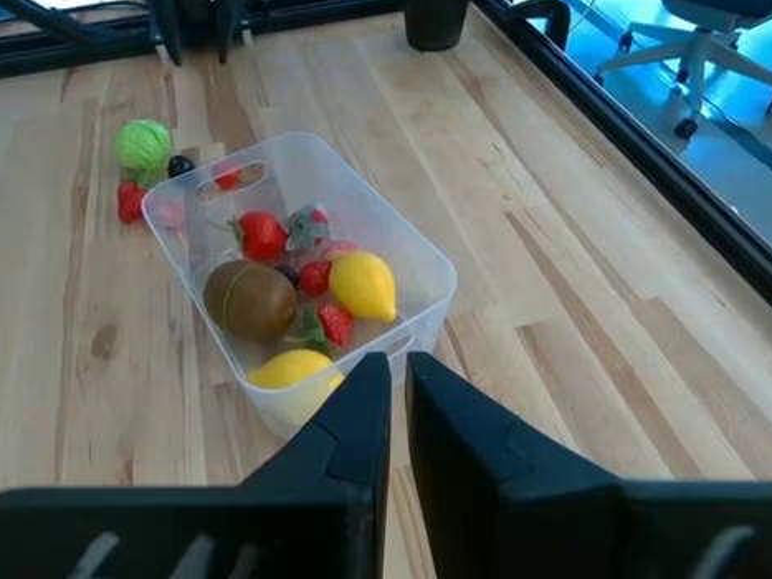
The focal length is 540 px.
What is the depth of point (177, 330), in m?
0.40
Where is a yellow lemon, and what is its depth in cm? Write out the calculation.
Position in the image: (361, 273)
Endpoints: (329, 286), (394, 286)
Size in pixels = 394 - 329 = 65 px
True size ≈ 4.1 cm
Distance = focal length × true size / size in pixels = 540 × 4.1 / 65 = 34.1 cm
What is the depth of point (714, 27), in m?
1.82
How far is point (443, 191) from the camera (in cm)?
48.4
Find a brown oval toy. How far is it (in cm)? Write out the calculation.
Position in the image: (250, 296)
Endpoints: (233, 333), (266, 267)
Size in pixels = √((266 - 233)² + (333 - 267)²) = 74 px
True size ≈ 4.9 cm
Distance = focal length × true size / size in pixels = 540 × 4.9 / 74 = 35.8 cm
